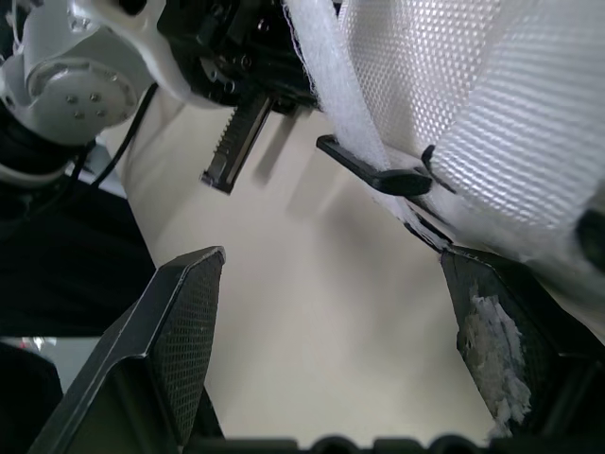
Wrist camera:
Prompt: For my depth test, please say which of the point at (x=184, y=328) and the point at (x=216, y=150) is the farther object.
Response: The point at (x=216, y=150)

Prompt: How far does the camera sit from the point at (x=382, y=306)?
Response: 148 mm

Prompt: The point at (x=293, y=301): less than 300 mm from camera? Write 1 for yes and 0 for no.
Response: 1

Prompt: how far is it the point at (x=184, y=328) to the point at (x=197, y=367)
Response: 11 mm

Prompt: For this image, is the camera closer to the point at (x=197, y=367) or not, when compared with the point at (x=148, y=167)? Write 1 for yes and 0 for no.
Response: 1

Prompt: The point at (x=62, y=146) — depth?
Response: 229 mm

